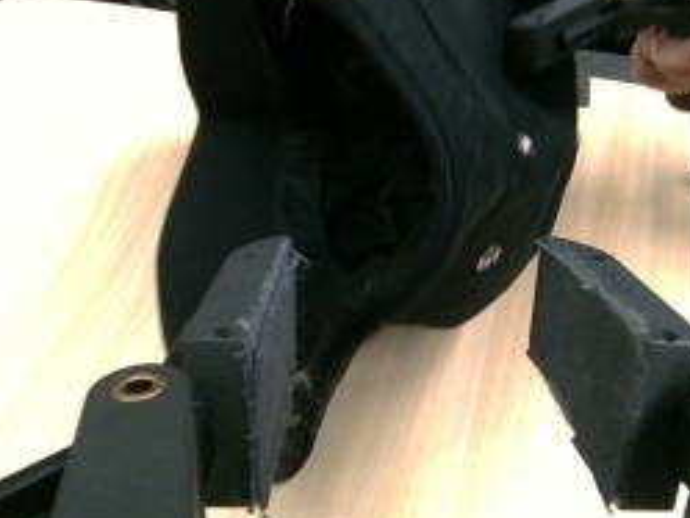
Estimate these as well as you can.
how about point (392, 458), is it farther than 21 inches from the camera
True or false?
False.
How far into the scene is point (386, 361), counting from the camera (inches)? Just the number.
11.7
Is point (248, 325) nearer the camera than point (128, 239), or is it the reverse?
point (248, 325)
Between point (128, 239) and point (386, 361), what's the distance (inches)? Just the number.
6.6
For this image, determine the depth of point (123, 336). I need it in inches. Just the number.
12.2
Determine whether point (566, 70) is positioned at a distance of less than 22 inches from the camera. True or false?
True.
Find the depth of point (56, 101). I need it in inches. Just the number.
17.5
